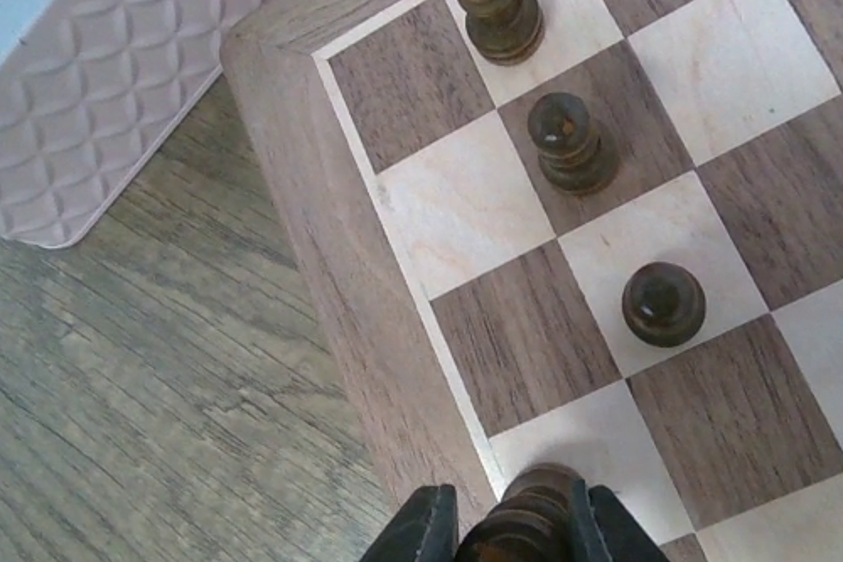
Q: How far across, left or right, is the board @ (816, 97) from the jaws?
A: 2.2 in right
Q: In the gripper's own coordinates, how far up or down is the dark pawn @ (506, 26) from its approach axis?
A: 2.5 in up
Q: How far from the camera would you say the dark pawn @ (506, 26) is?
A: 5.0 in
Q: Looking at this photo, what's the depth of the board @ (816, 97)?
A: 4.8 in
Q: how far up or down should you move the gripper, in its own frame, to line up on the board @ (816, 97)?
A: 2.0 in up
